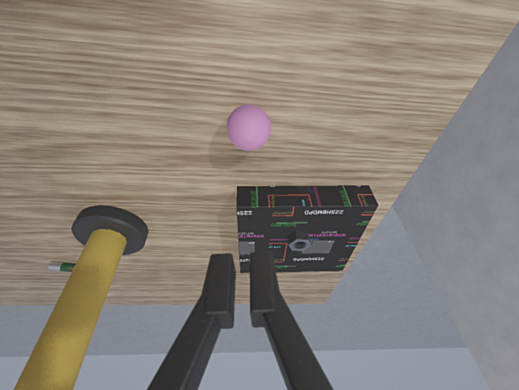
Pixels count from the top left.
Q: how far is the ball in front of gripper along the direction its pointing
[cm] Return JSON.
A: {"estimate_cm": 11.9}
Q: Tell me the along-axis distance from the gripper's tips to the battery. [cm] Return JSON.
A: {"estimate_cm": 14.9}
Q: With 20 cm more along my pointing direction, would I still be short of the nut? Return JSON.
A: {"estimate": false}
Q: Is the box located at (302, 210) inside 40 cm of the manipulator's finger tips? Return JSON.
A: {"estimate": true}
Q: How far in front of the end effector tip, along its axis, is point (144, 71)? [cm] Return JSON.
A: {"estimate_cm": 15.5}
